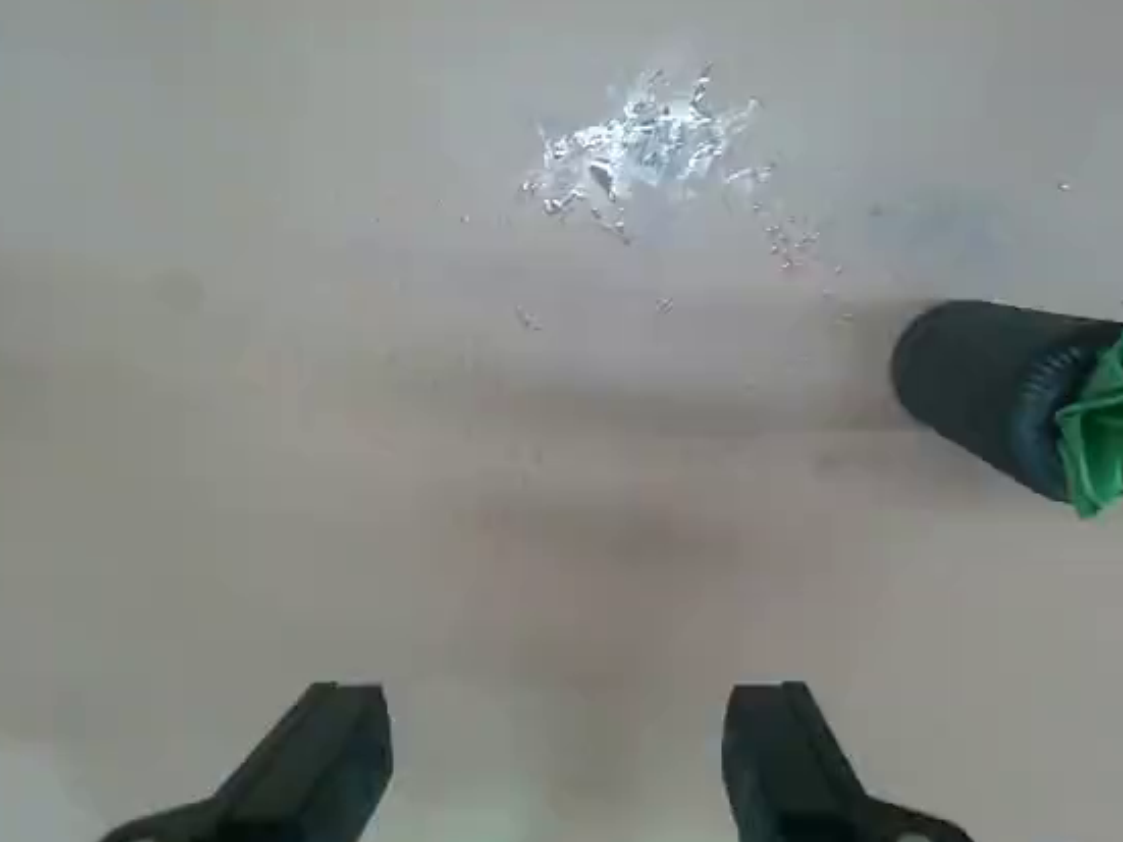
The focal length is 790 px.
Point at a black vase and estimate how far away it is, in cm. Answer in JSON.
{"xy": [985, 372], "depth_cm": 43.9}
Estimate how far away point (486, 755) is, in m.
0.669
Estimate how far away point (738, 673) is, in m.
0.646
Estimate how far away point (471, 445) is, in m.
0.602
